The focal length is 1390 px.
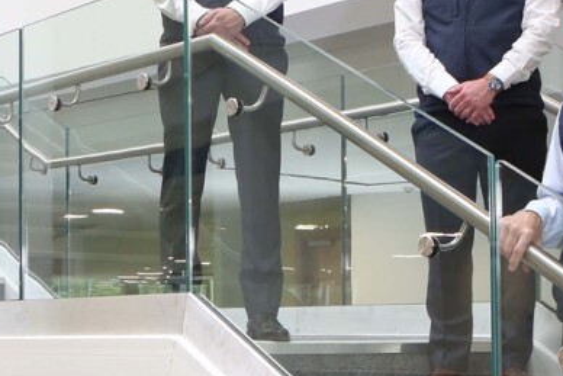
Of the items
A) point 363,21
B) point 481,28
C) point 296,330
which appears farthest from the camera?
point 363,21

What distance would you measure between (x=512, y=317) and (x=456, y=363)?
0.77 feet

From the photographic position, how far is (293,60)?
11.6ft

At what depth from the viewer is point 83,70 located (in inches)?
163

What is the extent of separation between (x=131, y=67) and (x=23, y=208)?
2.64 ft

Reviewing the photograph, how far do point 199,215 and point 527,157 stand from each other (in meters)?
1.02

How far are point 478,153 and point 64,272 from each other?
1666mm

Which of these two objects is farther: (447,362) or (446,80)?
(446,80)

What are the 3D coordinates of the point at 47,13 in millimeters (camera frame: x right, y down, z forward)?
(-1531, -1138, 9056)

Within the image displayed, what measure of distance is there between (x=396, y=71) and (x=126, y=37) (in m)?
1.71

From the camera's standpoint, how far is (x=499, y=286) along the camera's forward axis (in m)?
2.83

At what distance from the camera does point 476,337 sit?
2.92m

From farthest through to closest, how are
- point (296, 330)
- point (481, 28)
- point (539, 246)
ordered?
1. point (481, 28)
2. point (296, 330)
3. point (539, 246)

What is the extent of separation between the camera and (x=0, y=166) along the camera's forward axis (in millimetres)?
4678

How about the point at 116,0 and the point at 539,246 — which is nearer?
the point at 539,246

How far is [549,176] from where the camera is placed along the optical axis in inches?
124

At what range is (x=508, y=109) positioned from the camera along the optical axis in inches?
159

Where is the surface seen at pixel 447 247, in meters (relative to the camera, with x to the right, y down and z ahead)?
(0.36, 0.13, 3.01)

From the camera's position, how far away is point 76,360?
4140 mm

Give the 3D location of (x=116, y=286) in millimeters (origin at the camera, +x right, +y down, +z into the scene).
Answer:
(-473, 283, 4010)

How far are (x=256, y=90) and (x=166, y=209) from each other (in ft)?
1.39

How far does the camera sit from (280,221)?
3.55 metres
